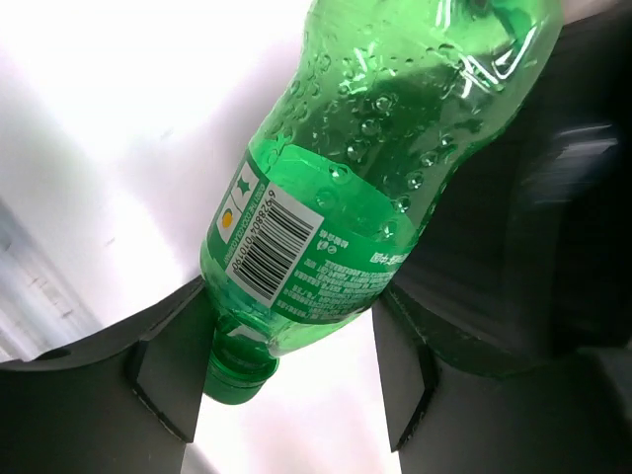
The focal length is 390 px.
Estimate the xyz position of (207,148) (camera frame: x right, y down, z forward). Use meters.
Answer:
(-0.093, -0.085, 0.358)

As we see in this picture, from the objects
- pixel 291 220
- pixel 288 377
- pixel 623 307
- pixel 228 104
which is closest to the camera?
pixel 291 220

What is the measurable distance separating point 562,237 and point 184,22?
14.53 inches

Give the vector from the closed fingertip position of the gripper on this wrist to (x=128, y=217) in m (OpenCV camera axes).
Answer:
(-0.150, -0.037, 0.184)

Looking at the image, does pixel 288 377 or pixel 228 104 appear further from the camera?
pixel 288 377

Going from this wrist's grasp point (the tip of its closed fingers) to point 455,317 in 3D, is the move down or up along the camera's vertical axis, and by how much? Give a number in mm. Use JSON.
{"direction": "down", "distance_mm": 51}

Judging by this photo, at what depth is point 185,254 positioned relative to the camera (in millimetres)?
366

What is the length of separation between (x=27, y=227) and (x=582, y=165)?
17.14 inches

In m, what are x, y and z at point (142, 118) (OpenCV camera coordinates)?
(-0.139, -0.103, 0.324)

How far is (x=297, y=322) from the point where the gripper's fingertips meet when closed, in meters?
0.036

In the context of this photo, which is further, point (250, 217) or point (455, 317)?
point (455, 317)

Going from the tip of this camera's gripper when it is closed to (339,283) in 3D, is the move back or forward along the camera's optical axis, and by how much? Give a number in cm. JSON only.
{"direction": "back", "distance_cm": 4.2}

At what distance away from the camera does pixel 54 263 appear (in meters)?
0.311

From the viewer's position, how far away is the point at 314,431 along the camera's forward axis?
1.641 feet

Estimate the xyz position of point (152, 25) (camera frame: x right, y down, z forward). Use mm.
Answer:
(-128, -177, 314)

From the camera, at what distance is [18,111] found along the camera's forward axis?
28.0 cm

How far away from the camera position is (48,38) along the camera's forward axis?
281 mm

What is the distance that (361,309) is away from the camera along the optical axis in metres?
0.106

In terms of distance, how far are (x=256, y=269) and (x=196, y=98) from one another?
0.283 metres

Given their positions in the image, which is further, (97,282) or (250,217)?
(97,282)

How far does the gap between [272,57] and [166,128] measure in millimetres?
125

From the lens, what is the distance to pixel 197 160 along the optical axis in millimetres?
355

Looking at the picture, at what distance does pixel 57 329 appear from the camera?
32.3 centimetres

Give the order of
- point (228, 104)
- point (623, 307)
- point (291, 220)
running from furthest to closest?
1. point (228, 104)
2. point (623, 307)
3. point (291, 220)

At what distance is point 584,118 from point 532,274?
126 mm

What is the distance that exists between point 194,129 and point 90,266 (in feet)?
0.485

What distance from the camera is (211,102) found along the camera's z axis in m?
0.351
